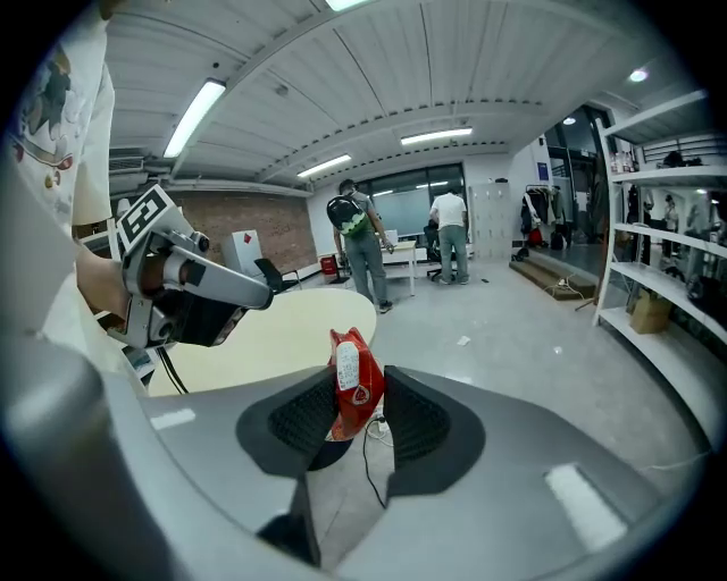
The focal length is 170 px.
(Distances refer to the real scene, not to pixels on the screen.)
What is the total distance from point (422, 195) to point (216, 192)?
15.851 ft

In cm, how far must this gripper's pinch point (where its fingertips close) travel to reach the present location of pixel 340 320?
55.2

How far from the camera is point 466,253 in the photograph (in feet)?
8.321

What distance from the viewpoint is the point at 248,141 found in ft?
6.245

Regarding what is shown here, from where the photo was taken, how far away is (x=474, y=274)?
9.811 feet

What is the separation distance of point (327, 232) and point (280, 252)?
1.717 meters

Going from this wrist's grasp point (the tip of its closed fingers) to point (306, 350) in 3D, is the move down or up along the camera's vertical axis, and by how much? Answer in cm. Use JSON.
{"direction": "down", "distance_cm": 15.5}

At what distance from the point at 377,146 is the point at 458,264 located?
3.041m

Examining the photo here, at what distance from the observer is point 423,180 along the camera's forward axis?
4.101 metres

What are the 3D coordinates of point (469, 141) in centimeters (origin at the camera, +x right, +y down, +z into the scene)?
(237.6, -320.8, 284.4)

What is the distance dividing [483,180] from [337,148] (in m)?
3.482

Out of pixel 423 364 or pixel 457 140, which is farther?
pixel 457 140

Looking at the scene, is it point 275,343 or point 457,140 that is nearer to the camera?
point 275,343

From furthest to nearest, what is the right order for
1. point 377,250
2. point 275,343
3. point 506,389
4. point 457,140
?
point 457,140 > point 377,250 > point 506,389 > point 275,343

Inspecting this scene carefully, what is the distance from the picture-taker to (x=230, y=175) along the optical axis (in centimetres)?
269.4

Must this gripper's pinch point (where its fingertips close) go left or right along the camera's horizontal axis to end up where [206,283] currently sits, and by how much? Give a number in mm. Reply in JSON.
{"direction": "left", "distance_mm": 128}

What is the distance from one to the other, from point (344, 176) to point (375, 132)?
2393 millimetres

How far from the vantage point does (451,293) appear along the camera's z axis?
7.916 feet

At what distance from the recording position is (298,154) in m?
2.713

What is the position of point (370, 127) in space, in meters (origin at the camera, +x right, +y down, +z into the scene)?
(0.097, -2.484, 2.182)

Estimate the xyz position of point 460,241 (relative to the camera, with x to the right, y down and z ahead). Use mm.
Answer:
(1509, -654, 2454)

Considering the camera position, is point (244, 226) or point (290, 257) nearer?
point (244, 226)

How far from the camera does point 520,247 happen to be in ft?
11.135

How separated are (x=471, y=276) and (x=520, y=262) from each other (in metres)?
1.299

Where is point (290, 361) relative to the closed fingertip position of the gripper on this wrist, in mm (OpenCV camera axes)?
(-207, 174, 336)

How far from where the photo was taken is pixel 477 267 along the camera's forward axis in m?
3.357

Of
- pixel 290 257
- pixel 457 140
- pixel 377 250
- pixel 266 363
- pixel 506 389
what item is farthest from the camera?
pixel 290 257
